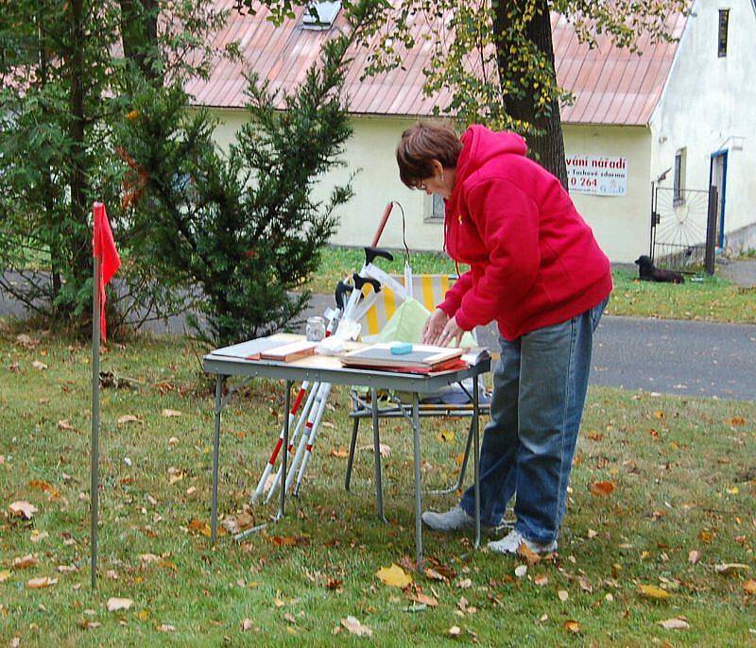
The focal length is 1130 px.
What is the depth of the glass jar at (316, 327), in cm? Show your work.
Opposite edges: (316, 315), (316, 342)
Physical size ≈ 11.8 cm
Apparent size = 342 − 315 = 27 px
Depth = focal length × physical size / apparent size = 1130 × 11.8 / 27 = 493.9 cm
